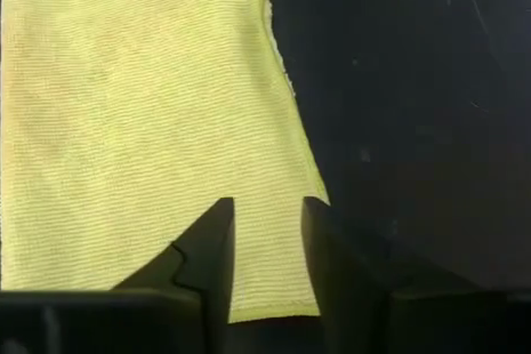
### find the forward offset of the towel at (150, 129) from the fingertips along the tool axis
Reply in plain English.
The towel at (150, 129) lies ahead of the gripper tips, along the gripper axis, by 7.4 centimetres.

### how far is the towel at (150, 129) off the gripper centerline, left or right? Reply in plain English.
The off-center distance of the towel at (150, 129) from the gripper centerline is 5.2 centimetres left.

